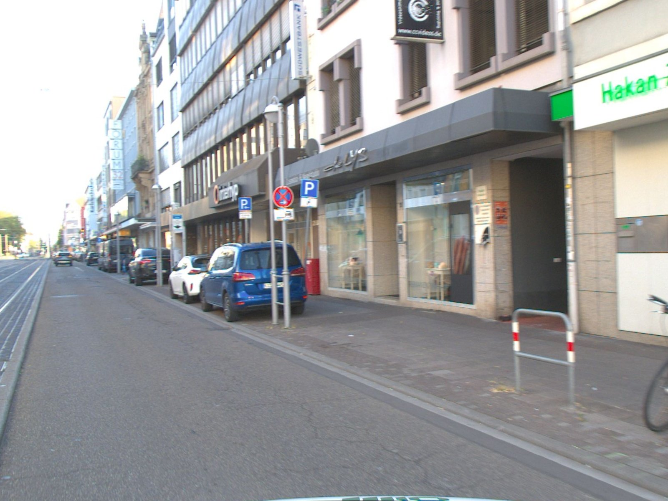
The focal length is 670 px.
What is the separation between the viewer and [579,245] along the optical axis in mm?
10794

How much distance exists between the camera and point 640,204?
9606 mm

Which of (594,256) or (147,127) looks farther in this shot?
(147,127)

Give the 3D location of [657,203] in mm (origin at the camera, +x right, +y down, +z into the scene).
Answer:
(4559, -621, 9318)

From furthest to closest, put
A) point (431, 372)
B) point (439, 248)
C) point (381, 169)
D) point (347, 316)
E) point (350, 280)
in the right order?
point (350, 280) → point (381, 169) → point (439, 248) → point (347, 316) → point (431, 372)

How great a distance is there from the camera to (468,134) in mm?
11072

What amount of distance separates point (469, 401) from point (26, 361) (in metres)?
6.73

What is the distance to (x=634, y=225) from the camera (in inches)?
383

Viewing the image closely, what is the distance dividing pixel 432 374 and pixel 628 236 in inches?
155

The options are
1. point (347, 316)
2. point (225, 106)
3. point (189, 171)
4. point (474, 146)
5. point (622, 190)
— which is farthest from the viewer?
point (189, 171)

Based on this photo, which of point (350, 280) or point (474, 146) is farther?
point (350, 280)

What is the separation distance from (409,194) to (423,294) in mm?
2354

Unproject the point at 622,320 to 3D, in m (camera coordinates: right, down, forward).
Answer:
(4.35, 1.00, 10.01)

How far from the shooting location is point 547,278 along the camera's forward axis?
13350 mm

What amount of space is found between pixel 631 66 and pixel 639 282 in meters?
2.96

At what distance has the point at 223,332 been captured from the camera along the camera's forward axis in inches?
532

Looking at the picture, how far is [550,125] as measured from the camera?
1074 cm

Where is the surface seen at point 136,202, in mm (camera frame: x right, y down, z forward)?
(-19810, -4551, 68367)

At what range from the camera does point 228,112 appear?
31.9m

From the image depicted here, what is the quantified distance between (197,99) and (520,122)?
31.4 metres

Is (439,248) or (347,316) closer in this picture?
(347,316)

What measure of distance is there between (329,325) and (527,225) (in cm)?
435

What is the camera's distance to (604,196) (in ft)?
33.7
